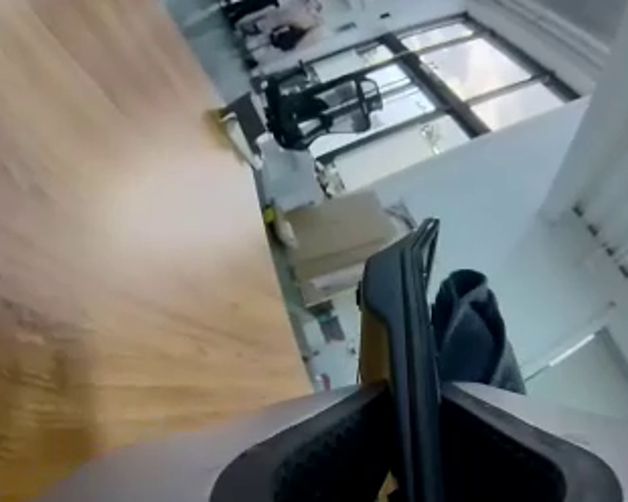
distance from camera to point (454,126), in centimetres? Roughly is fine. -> I'd say 362 cm.
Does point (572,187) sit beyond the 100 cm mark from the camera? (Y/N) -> Y
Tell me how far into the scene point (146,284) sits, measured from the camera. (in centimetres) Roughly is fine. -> The camera is 30 cm from point (146,284).
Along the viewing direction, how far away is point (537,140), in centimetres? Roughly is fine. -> The camera is 271 cm from point (537,140).
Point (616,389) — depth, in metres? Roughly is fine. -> About 1.72 m.
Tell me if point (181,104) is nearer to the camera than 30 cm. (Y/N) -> N
